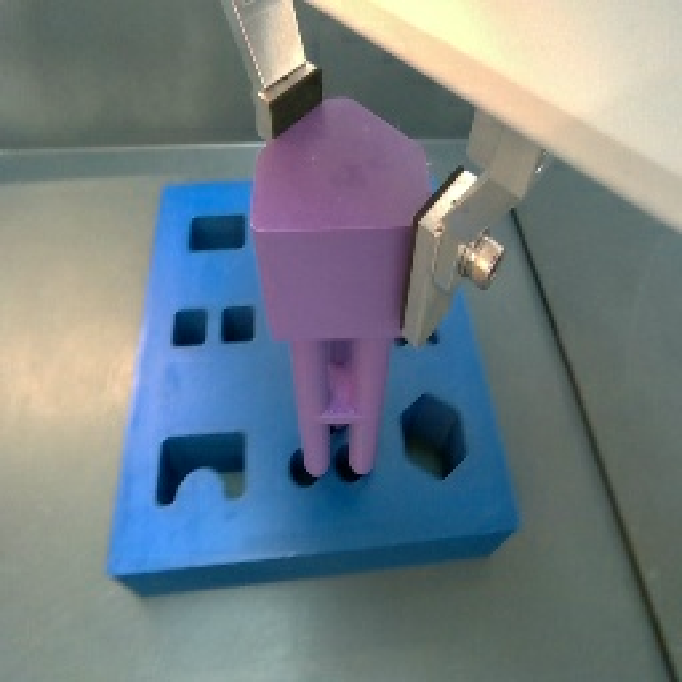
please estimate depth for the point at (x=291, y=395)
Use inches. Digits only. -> 10.4
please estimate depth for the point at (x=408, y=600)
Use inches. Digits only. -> 10.3
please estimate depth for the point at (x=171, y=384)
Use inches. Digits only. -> 10.3
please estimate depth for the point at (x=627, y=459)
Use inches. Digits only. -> 11.3
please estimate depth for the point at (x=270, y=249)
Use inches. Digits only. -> 4.7
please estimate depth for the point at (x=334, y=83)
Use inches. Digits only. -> 16.5
